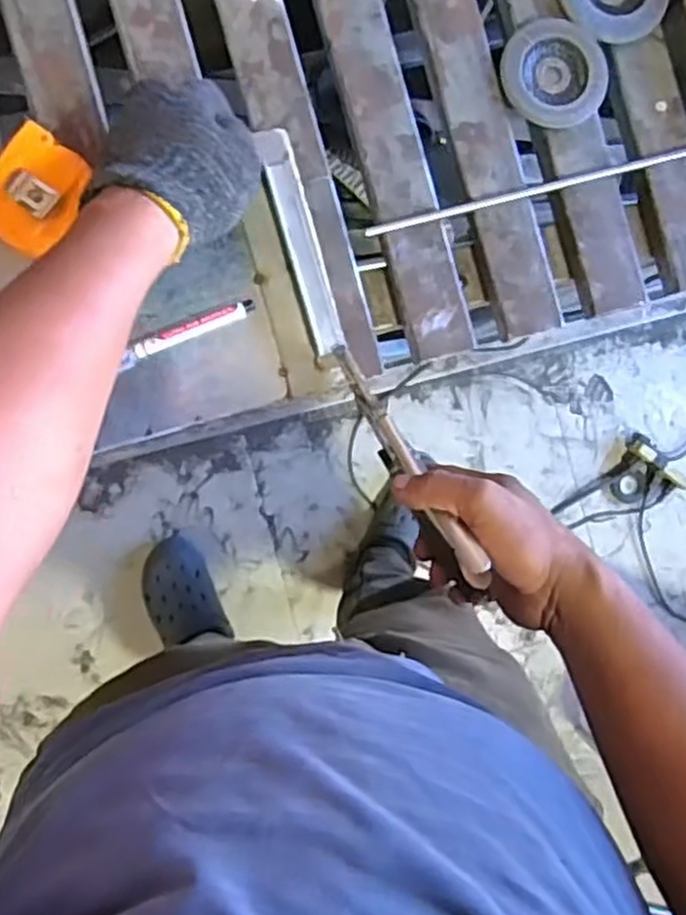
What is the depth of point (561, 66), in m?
0.61
